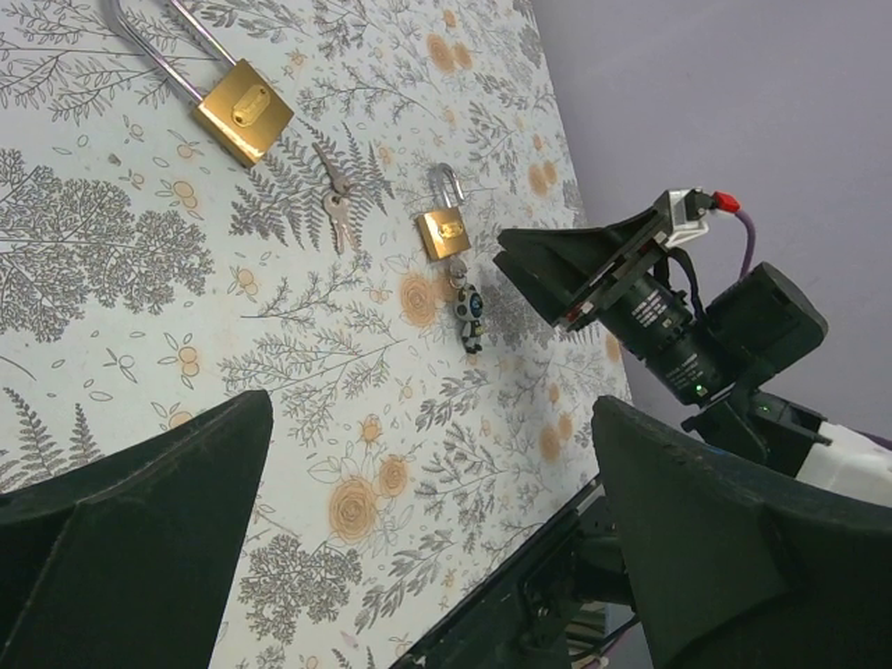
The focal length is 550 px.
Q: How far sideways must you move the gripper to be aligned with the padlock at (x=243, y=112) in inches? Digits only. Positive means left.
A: +4.6
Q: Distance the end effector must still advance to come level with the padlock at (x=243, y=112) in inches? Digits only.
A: 9.3
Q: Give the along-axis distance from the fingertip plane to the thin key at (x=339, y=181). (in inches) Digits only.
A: 10.3
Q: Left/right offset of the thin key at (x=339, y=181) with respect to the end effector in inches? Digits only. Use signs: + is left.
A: +2.8
